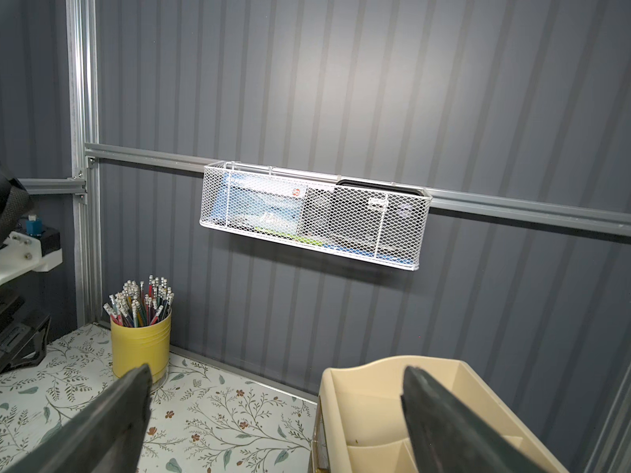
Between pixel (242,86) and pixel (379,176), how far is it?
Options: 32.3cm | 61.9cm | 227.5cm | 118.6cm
32.3cm
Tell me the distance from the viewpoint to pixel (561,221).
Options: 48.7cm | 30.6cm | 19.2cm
48.7cm
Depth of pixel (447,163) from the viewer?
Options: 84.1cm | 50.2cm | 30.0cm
50.2cm
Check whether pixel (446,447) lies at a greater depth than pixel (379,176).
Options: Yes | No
No
